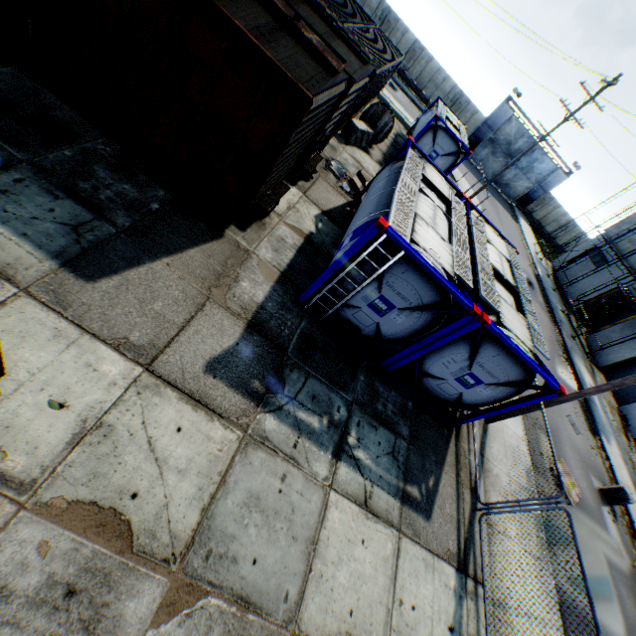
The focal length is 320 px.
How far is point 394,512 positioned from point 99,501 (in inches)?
212

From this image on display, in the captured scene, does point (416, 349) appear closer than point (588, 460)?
Yes

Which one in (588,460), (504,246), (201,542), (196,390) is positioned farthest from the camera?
(588,460)

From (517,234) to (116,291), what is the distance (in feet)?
120

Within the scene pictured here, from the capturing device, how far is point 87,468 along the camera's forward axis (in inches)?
164

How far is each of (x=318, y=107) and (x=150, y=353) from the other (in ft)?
19.6

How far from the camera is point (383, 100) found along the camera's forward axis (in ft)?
84.5

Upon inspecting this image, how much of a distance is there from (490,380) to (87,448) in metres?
8.11

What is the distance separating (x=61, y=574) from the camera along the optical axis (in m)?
3.60

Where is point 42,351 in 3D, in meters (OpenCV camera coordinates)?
(-3.90, 0.47, 4.50)

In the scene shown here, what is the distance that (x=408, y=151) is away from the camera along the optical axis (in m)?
9.98

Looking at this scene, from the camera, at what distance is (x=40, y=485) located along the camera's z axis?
384cm

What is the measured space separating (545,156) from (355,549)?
45.1 metres

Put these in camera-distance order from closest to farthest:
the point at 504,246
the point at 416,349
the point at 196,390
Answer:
the point at 196,390, the point at 416,349, the point at 504,246

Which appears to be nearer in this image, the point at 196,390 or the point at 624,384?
the point at 196,390

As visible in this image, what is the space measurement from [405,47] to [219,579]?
4452 cm

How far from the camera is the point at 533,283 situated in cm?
2558

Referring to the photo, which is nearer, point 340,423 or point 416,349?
point 340,423

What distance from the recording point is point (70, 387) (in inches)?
176

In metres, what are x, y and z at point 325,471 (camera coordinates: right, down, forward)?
(0.15, 2.99, 6.19)

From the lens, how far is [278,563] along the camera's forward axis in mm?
4938

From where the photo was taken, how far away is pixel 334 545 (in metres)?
5.59

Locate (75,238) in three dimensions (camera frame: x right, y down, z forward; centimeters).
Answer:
(-424, -140, 555)
